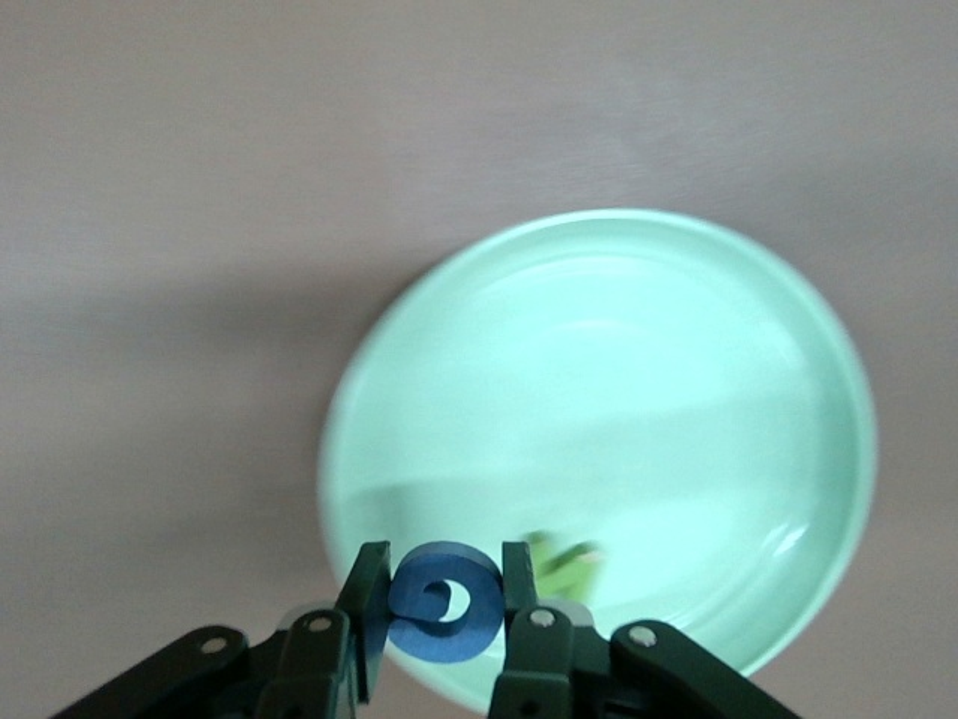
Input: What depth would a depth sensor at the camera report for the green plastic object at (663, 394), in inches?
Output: 9 inches
